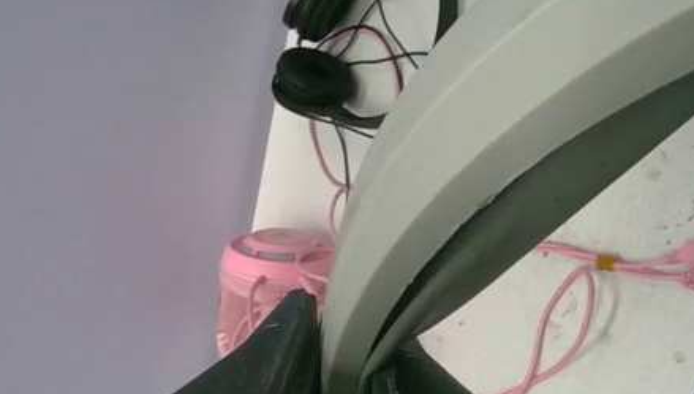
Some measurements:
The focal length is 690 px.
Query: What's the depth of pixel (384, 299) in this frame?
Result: 97 millimeters.
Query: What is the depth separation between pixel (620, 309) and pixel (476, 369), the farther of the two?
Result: 87 millimeters.
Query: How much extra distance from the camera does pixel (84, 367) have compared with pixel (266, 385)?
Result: 597 millimeters.
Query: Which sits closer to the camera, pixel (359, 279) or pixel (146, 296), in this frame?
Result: Pixel (359, 279).
